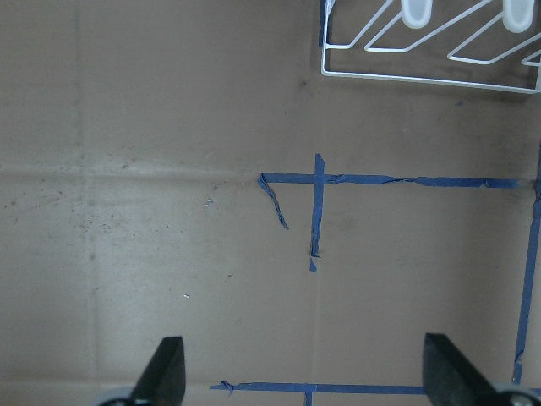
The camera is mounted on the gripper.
**Question:** Find the distance between the surface at column 264, row 39 and the camera. [millimetres] Just the number.
**Answer:** 403

**Question:** Tell me the distance between the surface at column 348, row 156 and the surface at column 528, row 176. [millimetres] Just the number.
**Answer:** 196

**Question:** What depth would a depth sensor at the camera report for the surface at column 528, row 176, in millimetres? Just the number.
**Answer:** 421

**Question:** Does the surface at column 154, row 98 sit beyond the 800 millimetres mark from the camera?
**Answer:** No.

**Question:** Would the surface at column 259, row 391 be more than 200 millimetres from the camera in this shot?
**Answer:** Yes.

**Question:** Depth to the surface at column 444, row 132, please. [millimetres] Just the number.
**Answer:** 415

**Question:** Compute the depth of the surface at column 348, row 156 in camera coordinates. [millimetres] Just the number.
**Answer:** 418

